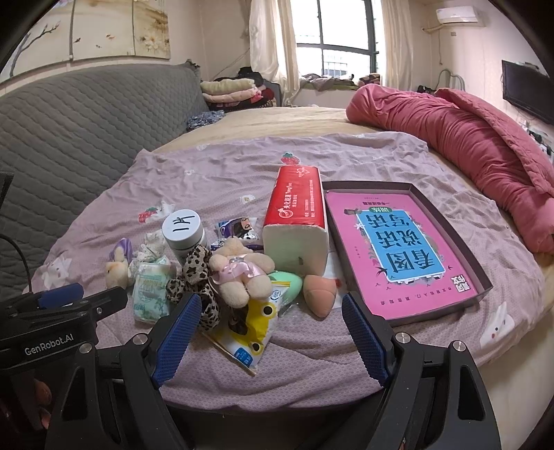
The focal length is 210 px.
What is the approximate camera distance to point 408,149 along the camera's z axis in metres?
0.623

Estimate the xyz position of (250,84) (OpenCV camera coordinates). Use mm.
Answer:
(-209, -1402, 1605)

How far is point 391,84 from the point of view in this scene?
2.055 metres

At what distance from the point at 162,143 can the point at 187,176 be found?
2.168 ft

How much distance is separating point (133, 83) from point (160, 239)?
3.489 ft

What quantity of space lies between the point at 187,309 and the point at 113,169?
0.881 metres

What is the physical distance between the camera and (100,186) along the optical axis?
1.936ft

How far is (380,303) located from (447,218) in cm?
29.6

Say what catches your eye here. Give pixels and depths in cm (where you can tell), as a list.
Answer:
- dark tray [481, 275]
- yellow packet [252, 325]: 19.6 cm
- pink book [401, 256]: 28.5 cm
- peach sponge [320, 294]: 22.7 cm
- red tissue pack [296, 221]: 23.5 cm
- rolled red quilt [467, 145]

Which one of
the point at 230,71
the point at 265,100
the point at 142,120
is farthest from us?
the point at 230,71

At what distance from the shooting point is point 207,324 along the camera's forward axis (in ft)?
0.655

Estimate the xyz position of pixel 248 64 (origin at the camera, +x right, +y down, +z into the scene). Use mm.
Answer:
(-330, -2244, 2095)

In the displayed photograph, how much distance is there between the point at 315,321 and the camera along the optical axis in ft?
0.740

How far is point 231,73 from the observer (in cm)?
212.3

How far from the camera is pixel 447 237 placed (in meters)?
0.294

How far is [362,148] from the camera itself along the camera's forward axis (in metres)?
0.669

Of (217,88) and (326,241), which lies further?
(217,88)

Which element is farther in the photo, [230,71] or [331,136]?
[230,71]
